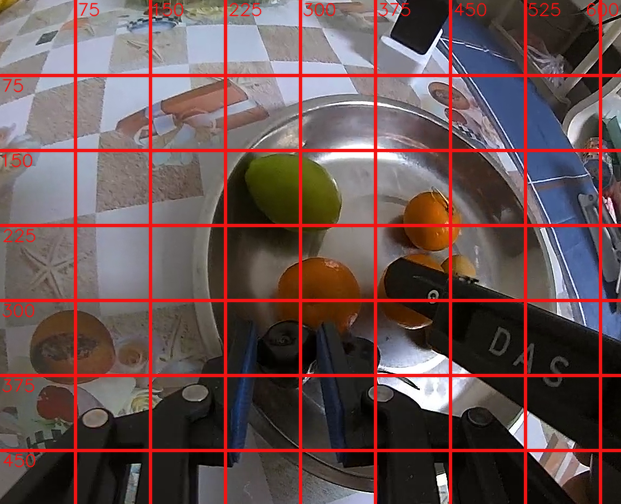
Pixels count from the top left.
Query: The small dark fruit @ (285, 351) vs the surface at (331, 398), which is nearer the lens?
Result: the surface at (331, 398)
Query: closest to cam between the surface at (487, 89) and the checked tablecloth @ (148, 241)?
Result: the checked tablecloth @ (148, 241)
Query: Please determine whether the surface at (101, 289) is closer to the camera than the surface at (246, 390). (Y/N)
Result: N
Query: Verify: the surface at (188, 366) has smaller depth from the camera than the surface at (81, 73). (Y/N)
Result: Y
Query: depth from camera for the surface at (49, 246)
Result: 5.8in
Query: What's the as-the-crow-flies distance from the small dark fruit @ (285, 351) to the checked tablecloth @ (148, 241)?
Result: 4.1in
